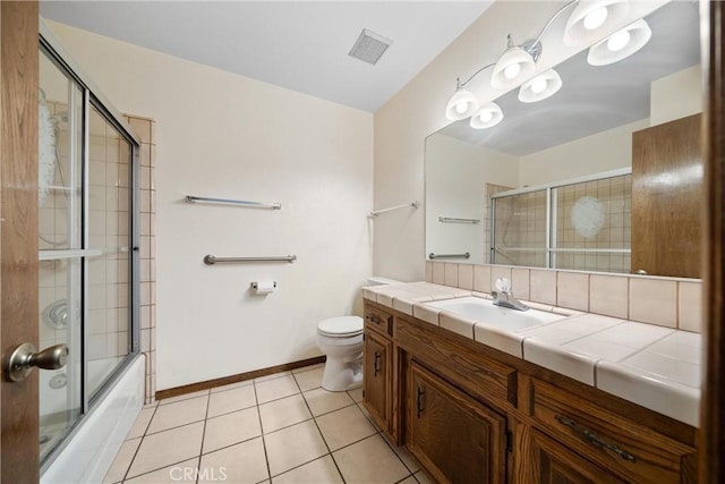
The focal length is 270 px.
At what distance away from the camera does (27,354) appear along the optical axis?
1.73ft

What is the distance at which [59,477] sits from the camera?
882 mm

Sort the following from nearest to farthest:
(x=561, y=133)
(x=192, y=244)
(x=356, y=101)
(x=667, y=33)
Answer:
(x=667, y=33), (x=561, y=133), (x=192, y=244), (x=356, y=101)

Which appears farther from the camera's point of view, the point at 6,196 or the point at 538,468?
the point at 538,468

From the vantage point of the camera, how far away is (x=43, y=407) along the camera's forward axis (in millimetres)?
1071

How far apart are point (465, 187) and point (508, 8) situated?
35.4 inches

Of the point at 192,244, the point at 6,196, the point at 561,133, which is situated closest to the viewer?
the point at 6,196

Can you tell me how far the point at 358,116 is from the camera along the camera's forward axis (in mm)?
2439

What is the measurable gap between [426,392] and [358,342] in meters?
0.77

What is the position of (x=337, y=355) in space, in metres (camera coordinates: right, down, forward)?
(-0.18, 0.78, 1.83)

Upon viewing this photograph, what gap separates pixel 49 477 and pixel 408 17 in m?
2.45

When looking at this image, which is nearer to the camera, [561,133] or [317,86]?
[561,133]

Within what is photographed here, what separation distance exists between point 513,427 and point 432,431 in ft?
1.33

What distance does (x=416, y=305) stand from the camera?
115 centimetres

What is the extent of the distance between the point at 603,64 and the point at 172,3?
2.07 meters

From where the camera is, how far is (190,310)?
180 centimetres

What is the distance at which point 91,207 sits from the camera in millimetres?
1324

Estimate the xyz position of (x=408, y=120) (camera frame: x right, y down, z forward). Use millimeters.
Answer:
(357, -942, 2070)

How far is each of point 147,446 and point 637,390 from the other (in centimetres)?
197

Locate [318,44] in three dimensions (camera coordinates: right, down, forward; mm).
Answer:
(-278, -1254, 1694)

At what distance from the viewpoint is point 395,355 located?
1272mm

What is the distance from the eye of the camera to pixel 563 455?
26.0 inches

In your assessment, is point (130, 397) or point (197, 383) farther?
point (197, 383)
